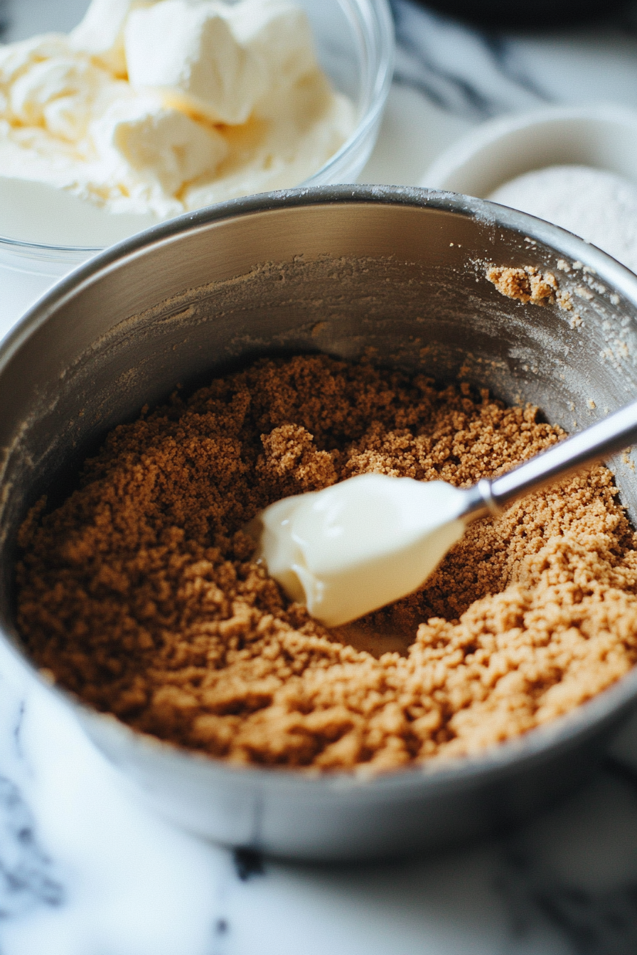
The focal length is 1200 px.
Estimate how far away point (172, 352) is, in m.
0.395
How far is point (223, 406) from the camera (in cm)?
40.0
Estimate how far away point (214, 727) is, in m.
0.315
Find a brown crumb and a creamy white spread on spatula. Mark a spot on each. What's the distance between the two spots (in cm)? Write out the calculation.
Brown crumb: at (526, 285), depth ≈ 37.8 cm
Creamy white spread on spatula: at (359, 543), depth ≈ 35.5 cm
Offset across the image ≈ 9.6 cm
Depth offset = 37.8 - 35.5 = 2.3 cm
Total distance = sqrt(offset across the image^2 + depth offset^2) = sqrt(9.6^2 + 2.3^2) = 9.9 cm
